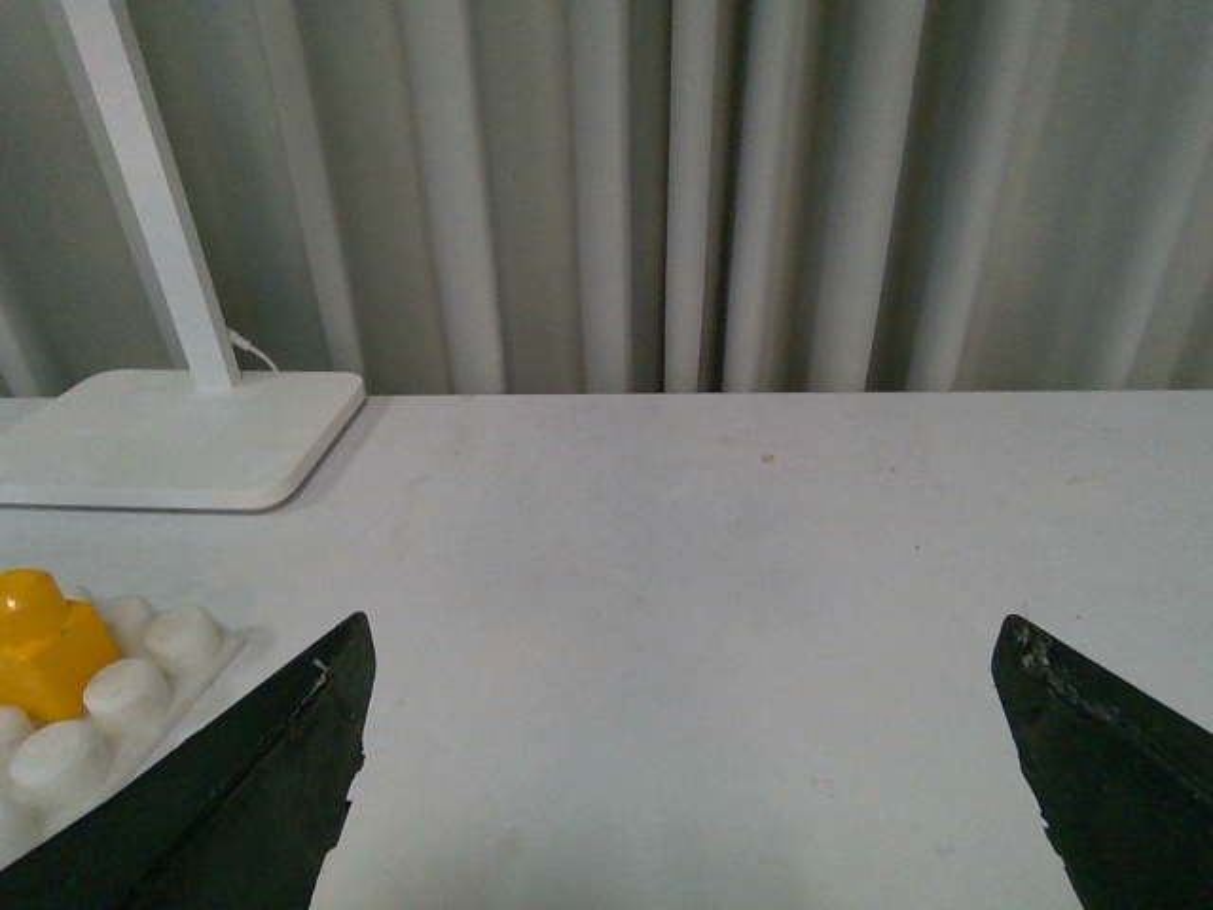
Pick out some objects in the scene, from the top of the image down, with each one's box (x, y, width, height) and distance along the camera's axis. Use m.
1. white lamp stand: [0, 0, 366, 510], 0.498 m
2. yellow toy brick: [0, 569, 121, 155], 0.287 m
3. white studded baseplate: [0, 586, 243, 282], 0.262 m

